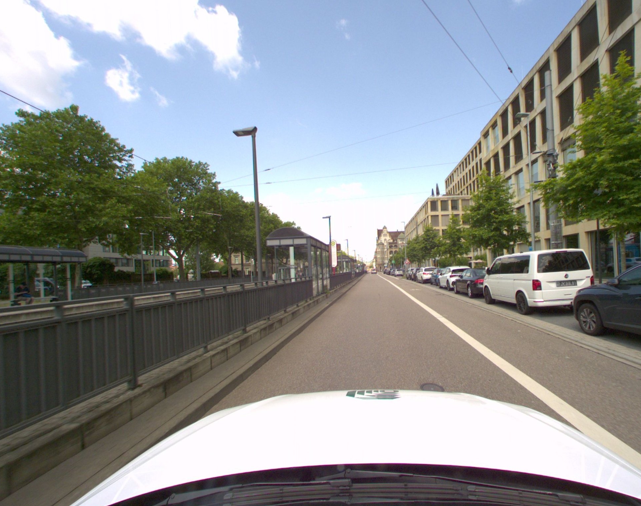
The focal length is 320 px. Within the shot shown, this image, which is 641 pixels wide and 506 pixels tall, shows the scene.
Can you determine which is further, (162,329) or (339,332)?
(339,332)

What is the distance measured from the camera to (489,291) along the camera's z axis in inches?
466

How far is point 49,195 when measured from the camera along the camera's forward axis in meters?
29.6

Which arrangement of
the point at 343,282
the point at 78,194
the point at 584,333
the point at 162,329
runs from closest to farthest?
the point at 162,329 → the point at 584,333 → the point at 343,282 → the point at 78,194

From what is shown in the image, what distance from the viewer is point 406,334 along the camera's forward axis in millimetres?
7240

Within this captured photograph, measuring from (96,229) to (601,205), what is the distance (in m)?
38.9

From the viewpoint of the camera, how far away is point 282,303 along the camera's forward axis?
8996 mm

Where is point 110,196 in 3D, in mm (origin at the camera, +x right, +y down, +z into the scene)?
(-17737, -4694, 31186)

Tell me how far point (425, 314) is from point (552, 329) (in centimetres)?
383

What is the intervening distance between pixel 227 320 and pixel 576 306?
7393mm

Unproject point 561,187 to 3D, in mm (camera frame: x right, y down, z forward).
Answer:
(9468, -2553, 11447)

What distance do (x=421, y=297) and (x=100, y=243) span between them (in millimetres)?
33814

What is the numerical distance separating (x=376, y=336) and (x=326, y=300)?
7.85m

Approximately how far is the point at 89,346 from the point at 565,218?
563 inches

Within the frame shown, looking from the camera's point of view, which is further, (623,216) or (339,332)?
(623,216)

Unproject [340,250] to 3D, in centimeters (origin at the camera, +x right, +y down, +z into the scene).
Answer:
(194, -15, 2826)

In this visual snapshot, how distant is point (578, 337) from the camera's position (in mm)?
5974

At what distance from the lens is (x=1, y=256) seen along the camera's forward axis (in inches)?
624

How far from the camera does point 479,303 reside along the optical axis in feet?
40.9

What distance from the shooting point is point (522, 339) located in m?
6.17

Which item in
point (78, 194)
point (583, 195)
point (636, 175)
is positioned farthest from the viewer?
point (78, 194)

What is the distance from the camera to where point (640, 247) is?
16246 mm

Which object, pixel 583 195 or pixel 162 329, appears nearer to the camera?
pixel 162 329
